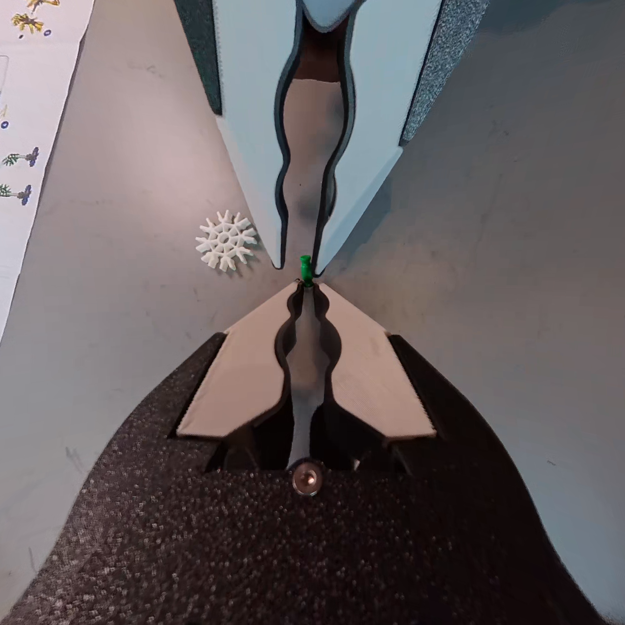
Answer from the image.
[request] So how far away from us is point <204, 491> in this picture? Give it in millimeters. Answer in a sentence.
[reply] The range from the camera to point <204, 491> is 50mm.
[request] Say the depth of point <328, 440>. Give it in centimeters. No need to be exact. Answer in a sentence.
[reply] The camera is separated from point <328, 440> by 14cm.
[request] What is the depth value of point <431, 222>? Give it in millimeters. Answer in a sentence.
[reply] From the lens, point <431, 222> is about 153mm away.
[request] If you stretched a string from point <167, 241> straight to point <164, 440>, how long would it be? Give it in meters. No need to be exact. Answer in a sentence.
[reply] Taking depth into account, point <167, 241> and point <164, 440> are 0.15m apart.
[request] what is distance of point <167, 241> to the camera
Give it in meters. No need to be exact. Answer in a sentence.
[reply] The z-distance from the camera to point <167, 241> is 0.17m.
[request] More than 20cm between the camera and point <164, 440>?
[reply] no
